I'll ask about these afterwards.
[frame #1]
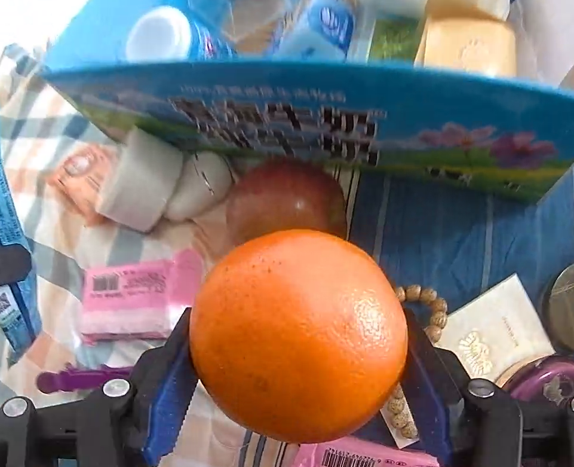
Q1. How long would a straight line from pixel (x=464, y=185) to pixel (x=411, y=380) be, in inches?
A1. 5.1 inches

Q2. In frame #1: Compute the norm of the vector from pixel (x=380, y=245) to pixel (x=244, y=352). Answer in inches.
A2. 5.0 inches

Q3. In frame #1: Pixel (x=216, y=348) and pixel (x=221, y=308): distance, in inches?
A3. 0.4 inches

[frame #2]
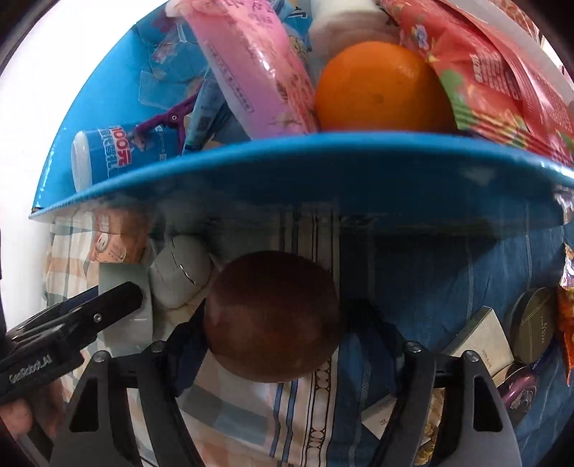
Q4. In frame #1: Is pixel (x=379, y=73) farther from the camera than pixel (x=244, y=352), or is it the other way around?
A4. pixel (x=379, y=73)

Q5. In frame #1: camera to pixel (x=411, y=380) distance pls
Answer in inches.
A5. 3.6 inches

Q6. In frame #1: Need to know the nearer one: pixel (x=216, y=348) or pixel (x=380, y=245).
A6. pixel (x=216, y=348)

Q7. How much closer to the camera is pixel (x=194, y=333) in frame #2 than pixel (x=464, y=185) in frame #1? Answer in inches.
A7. 3.9 inches

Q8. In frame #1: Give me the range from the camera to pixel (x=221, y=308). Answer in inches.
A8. 3.6 inches

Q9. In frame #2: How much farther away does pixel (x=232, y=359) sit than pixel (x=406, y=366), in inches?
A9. 0.8 inches

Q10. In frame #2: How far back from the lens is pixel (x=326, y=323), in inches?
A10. 3.4 inches

